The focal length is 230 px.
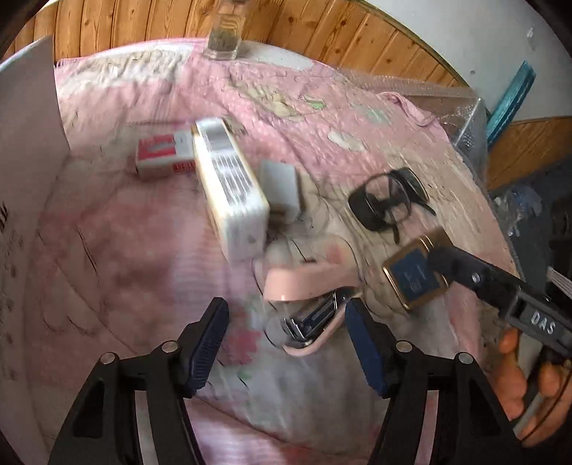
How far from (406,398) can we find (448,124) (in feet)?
2.79

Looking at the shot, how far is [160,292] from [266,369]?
0.07 m

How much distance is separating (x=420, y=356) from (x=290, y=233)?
0.380 feet

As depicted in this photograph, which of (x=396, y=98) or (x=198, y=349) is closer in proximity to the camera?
(x=198, y=349)

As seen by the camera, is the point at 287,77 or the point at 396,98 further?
the point at 396,98

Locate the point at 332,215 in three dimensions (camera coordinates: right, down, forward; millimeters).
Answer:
(36, -13, 171)

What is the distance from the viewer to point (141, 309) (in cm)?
9.9

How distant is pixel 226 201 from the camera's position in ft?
0.31

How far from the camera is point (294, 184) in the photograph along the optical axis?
162mm

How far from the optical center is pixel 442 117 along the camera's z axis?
0.56 metres

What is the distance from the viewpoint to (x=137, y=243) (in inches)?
4.58

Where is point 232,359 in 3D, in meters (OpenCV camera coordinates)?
(-0.028, 0.067, 0.104)

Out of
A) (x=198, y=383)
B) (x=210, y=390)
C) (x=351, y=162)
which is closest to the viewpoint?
(x=198, y=383)

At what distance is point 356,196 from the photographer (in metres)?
0.20

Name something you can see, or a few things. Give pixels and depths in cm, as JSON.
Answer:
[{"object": "quilt", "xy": [138, 251], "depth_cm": 11.4}, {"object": "pink stapler", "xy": [306, 283], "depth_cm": 11.4}]

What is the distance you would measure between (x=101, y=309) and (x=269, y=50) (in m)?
0.52

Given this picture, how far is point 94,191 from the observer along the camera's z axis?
121mm

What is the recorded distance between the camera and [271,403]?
0.10m
